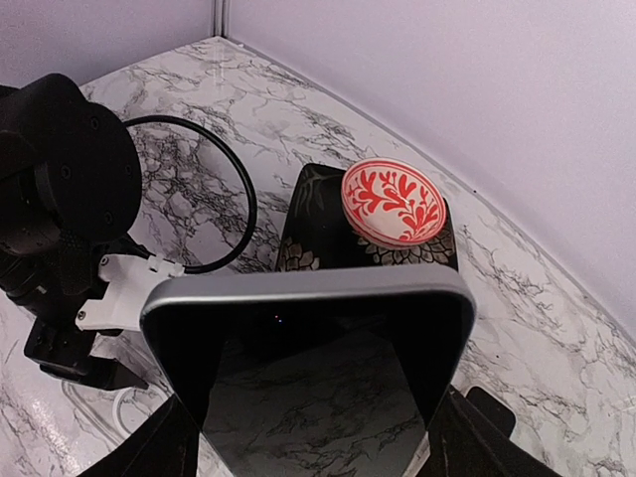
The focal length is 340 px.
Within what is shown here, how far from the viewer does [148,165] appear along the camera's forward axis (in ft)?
1.321

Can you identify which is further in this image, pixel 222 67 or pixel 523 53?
pixel 222 67

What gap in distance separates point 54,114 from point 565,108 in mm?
502

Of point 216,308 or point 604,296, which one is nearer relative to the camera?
point 216,308

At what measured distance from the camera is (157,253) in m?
0.333

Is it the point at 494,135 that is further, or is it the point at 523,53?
the point at 494,135

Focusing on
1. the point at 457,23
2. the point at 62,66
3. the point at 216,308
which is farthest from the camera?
the point at 62,66

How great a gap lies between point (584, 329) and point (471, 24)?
0.451m

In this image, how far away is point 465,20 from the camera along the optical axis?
36.7 cm

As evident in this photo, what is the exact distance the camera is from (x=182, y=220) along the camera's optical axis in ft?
1.191

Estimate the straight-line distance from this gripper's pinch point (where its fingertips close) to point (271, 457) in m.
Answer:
0.028

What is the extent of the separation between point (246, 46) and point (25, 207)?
68.8cm

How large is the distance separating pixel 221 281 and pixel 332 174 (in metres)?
0.358

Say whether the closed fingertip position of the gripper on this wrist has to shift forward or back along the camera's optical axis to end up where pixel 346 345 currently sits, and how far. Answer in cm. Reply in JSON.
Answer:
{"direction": "back", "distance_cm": 2.3}

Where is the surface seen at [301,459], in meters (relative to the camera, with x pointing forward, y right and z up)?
(0.101, -0.003, -0.077)

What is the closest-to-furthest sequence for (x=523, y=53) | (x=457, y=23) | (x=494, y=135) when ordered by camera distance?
(x=523, y=53) < (x=457, y=23) < (x=494, y=135)

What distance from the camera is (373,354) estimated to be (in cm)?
7.2

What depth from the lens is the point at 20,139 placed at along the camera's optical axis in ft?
0.266

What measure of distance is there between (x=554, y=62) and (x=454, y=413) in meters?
0.449

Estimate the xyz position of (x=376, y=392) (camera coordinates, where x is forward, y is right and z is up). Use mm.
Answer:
(80, 17, -40)

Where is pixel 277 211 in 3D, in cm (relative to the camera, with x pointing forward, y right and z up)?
(39.3, -3.7, 2.9)

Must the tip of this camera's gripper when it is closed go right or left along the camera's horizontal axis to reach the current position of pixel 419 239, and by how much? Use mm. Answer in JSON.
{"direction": "right", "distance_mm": 104}

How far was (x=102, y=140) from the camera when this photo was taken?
0.116 m

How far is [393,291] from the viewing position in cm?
6.4

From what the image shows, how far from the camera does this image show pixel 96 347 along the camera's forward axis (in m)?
0.264

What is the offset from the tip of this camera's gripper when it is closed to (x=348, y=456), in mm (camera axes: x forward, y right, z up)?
(6, 12, -23)

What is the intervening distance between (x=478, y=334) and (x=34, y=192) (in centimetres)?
39.8
